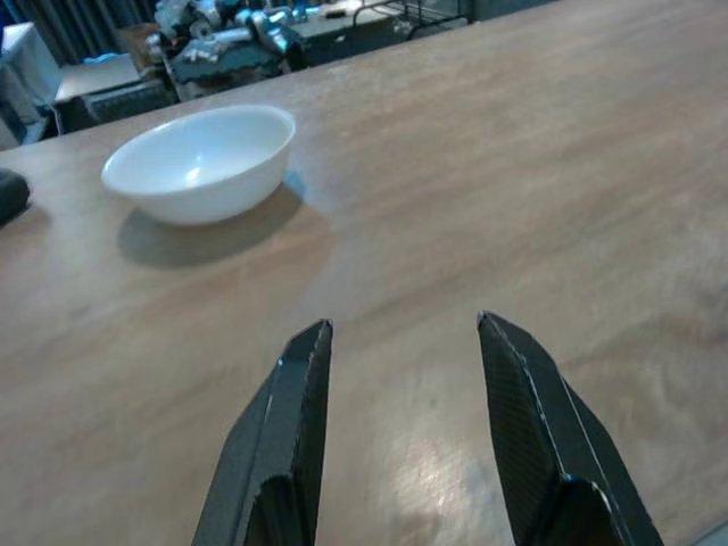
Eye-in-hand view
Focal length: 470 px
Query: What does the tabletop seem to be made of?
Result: Wood or wood-look laminate
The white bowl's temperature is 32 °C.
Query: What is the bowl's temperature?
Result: 32 °C
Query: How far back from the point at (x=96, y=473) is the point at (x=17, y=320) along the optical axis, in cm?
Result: 10 centimeters
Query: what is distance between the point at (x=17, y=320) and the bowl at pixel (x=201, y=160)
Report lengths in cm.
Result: 19 centimeters
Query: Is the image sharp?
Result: No, it looks somewhat soft and blurry, especially in the background.
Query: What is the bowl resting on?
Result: The table
